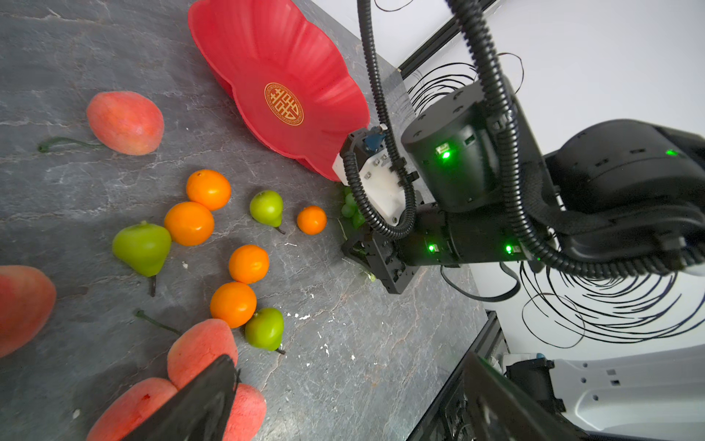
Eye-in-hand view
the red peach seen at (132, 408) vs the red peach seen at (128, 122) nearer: the red peach seen at (132, 408)
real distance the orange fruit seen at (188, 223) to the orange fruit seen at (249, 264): 5cm
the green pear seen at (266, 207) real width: 3cm
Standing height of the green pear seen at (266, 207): 3cm
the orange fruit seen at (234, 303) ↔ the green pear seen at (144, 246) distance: 7cm
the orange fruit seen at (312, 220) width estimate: 3cm
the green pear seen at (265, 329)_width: 3cm
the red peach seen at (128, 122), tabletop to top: 4cm
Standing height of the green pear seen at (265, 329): 3cm
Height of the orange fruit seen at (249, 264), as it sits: 3cm
